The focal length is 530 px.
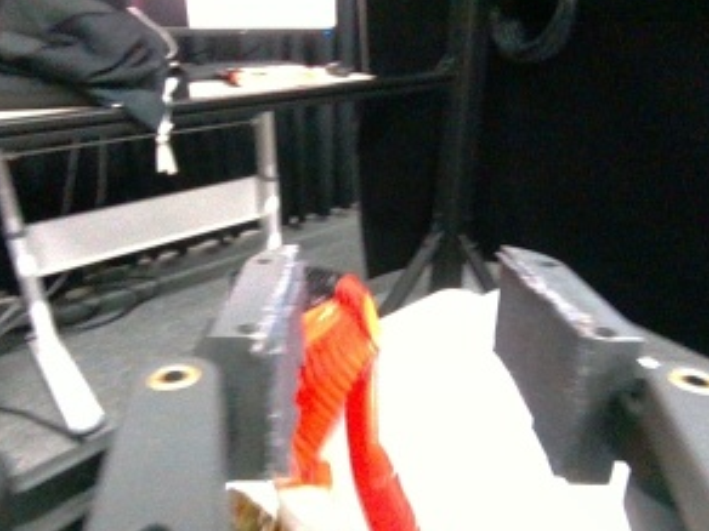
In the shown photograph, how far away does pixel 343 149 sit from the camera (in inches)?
93.35

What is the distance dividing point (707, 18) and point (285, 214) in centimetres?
165.1

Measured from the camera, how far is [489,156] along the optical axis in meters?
1.52

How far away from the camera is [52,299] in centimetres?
172.5

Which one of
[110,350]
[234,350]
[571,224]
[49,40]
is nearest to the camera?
[234,350]

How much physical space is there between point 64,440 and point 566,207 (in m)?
1.37

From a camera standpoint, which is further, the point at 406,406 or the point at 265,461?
the point at 406,406

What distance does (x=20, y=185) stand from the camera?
1.44m

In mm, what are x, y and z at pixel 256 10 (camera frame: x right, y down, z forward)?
(-281, -727, 1479)

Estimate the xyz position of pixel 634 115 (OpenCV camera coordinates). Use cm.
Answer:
(64.1, -34.4, 119.2)

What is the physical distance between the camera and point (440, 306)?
1.727 ft

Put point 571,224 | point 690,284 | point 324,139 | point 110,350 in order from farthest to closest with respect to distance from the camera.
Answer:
1. point 324,139
2. point 110,350
3. point 571,224
4. point 690,284

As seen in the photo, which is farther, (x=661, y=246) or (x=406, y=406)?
(x=661, y=246)

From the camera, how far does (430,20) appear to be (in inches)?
52.71

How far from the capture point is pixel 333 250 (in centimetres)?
215.6

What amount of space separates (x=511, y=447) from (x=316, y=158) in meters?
2.04

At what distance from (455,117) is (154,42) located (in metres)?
0.78

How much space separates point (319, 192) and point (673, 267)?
1508mm

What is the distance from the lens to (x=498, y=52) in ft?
4.56

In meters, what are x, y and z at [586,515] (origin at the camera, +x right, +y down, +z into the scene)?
(0.139, 0.150, 0.317)

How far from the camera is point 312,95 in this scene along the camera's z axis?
1164 millimetres

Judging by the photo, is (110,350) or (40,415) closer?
(40,415)

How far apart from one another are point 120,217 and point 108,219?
33 mm
